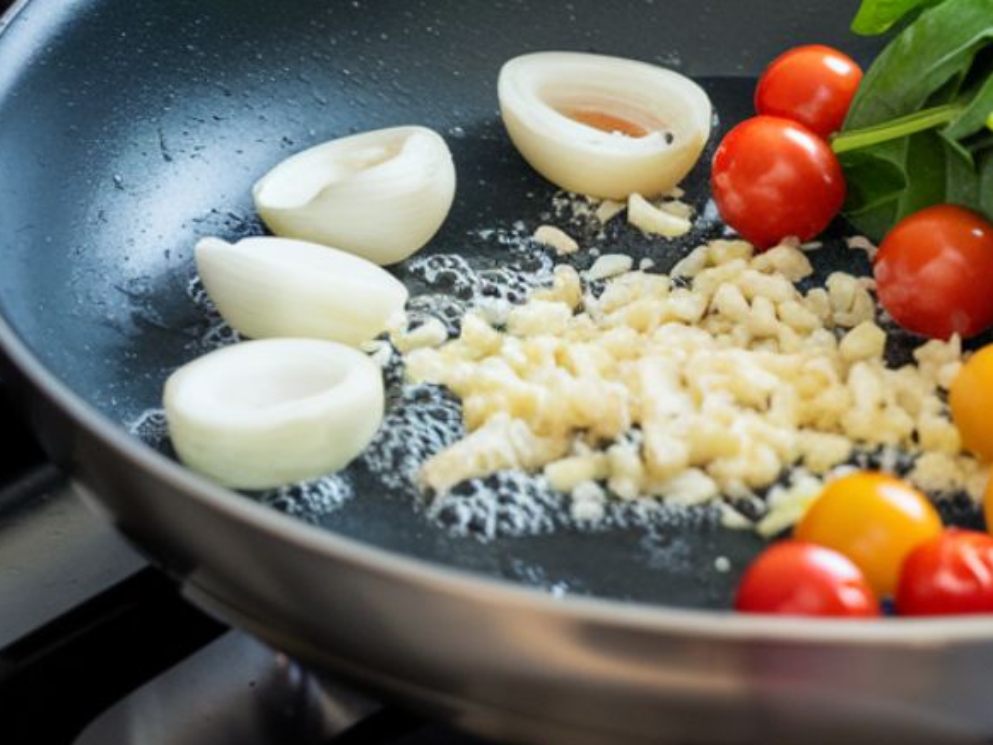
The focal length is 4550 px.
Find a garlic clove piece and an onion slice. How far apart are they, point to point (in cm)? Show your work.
Garlic clove piece: pixel (272, 412), depth ≈ 76.5 cm
Onion slice: pixel (602, 120), depth ≈ 87.4 cm
Gap across the image ≈ 6.7 cm
Depth gap = 87.4 - 76.5 = 10.9 cm
Total distance = √(gap across the image² + depth gap²) = √(6.7² + 10.9²) = 12.8 cm
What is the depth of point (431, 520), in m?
0.771
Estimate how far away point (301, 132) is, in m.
0.877
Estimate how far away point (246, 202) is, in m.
0.856
